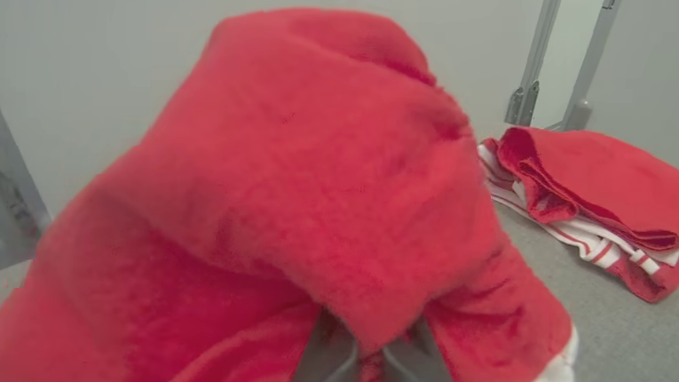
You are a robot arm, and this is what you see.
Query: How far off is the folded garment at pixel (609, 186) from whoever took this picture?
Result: 36 cm from the camera.
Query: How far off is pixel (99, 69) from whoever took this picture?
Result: 55 cm from the camera.
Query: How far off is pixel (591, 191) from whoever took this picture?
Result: 34 cm from the camera.
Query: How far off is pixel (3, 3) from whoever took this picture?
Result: 48 cm from the camera.
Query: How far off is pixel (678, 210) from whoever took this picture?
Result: 33 cm from the camera.
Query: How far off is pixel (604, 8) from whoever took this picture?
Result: 87 cm from the camera.
